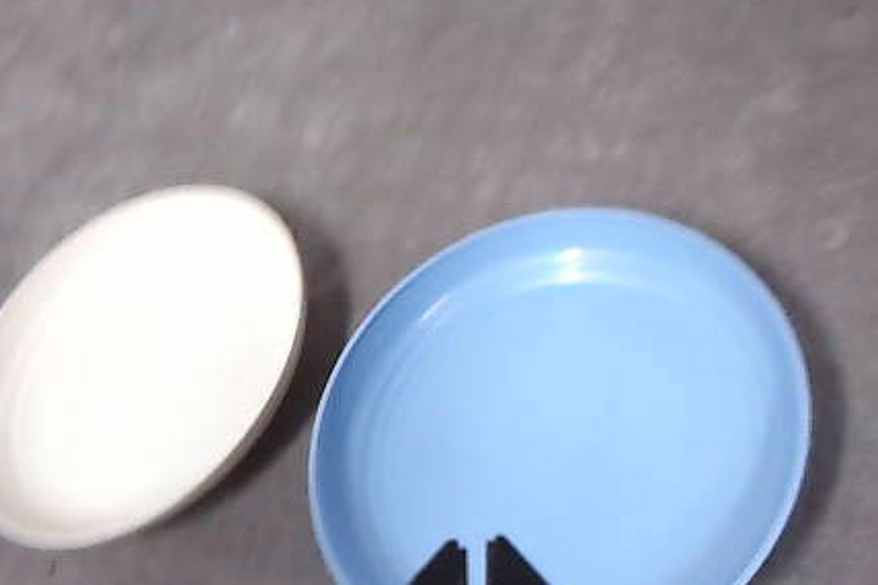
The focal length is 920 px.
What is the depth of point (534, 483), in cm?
37.1
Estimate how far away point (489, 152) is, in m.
0.48
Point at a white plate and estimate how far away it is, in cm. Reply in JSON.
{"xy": [134, 362], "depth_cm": 48.4}
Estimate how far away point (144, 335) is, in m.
0.49
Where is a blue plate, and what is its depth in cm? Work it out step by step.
Pixel: (575, 386)
Endpoints: (310, 463), (808, 417)
Size in the image = √((808 − 310)² + (463 − 417)²) = 500 px
Physical size ≈ 19.7 cm
Depth = focal length × physical size / size in the image = 920 × 19.7 / 500 = 36.2 cm
